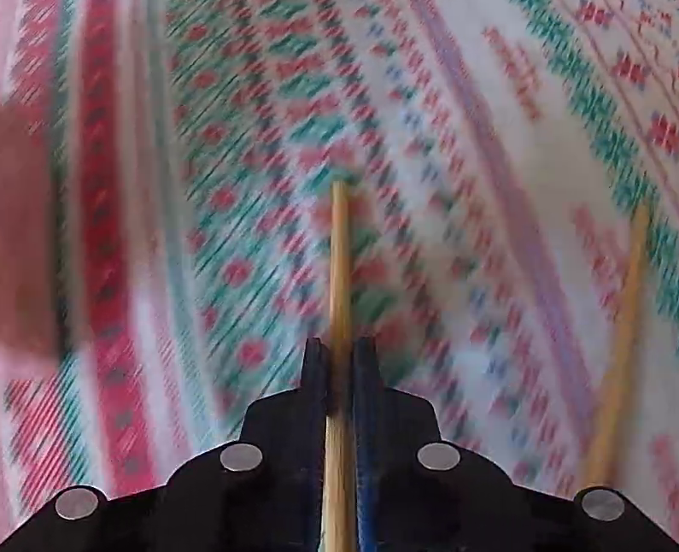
Operator: Tell me the distance from the viewpoint to pixel (342, 146). Give it in meters. Reply in plain English.
Robot: Depth: 0.149 metres.
Operator: Tell me the distance from the viewpoint to pixel (61, 93). Give it in meters. Reply in plain English.
Robot: Depth: 0.156 metres.
Operator: Tell me the distance from the viewpoint to pixel (44, 316). Give it in meters. Reply in plain English.
Robot: Depth: 0.127 metres.
Operator: Tell me the distance from the viewpoint to pixel (295, 112). Give it in meters. Reply in plain English.
Robot: Depth: 0.153 metres.
Operator: Tell me the distance from the viewpoint to pixel (437, 112). Give it in meters. Reply in plain English.
Robot: Depth: 0.153 metres.
Operator: Tell me the distance from the viewpoint to pixel (426, 534). Give it in meters. Reply in plain English.
Robot: Depth: 0.071 metres.
Operator: How far is pixel (560, 513) from where the picture was taken? Give it in meters. Reply in plain English.
Robot: Depth: 0.073 metres.
